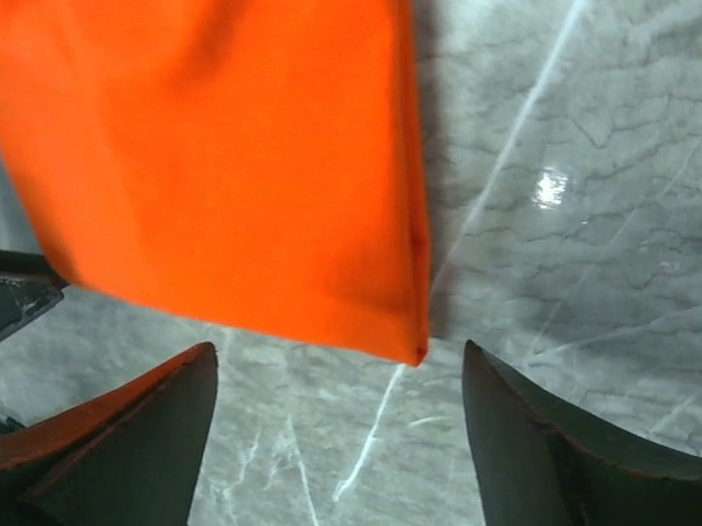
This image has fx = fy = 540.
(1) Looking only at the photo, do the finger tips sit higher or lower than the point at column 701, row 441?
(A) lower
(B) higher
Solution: B
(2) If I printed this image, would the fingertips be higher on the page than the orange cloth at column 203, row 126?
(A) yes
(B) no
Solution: B
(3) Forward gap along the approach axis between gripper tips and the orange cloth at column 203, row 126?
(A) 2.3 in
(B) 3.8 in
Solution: A
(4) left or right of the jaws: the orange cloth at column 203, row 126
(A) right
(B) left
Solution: B
